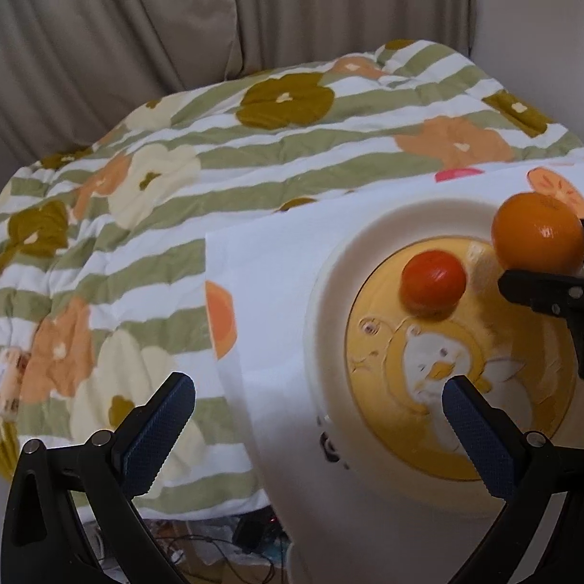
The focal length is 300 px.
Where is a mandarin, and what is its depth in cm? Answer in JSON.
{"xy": [432, 287], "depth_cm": 14.8}
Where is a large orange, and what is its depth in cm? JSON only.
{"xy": [537, 233], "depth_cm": 11.1}
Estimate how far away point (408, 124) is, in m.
0.575
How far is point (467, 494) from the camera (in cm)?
10.4
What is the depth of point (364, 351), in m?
0.163
